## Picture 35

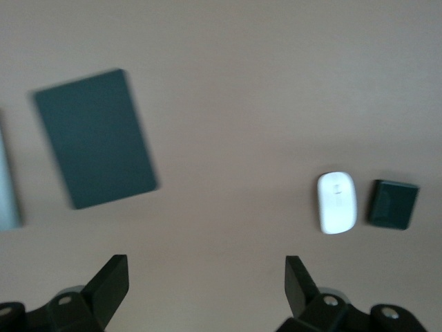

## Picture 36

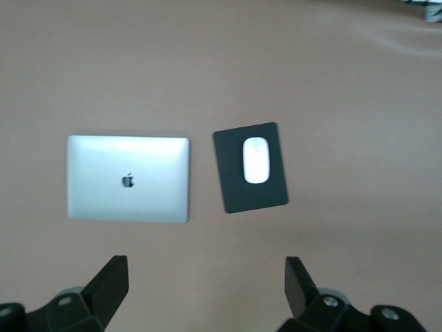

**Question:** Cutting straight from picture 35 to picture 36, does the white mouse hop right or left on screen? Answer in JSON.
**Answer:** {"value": "left"}

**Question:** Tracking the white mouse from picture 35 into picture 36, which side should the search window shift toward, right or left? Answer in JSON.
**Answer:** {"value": "left"}

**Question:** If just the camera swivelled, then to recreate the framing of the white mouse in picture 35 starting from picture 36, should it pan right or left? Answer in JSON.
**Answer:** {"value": "left"}

